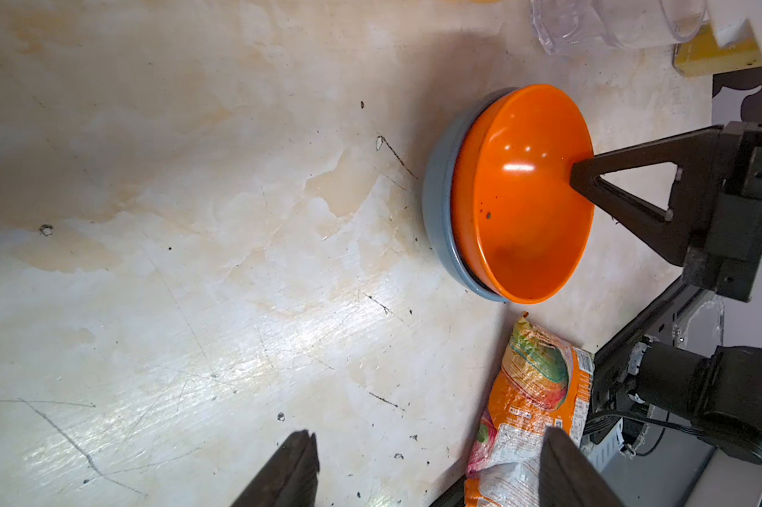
> In this picture, how far from the camera is the orange bowl seen at (519, 212)?
1: 89.9cm 2: 26.5cm 3: 48.8cm
2
> Which way is the orange bowl seen at (519, 212) from the gripper, left or right?
1: left 2: right
2
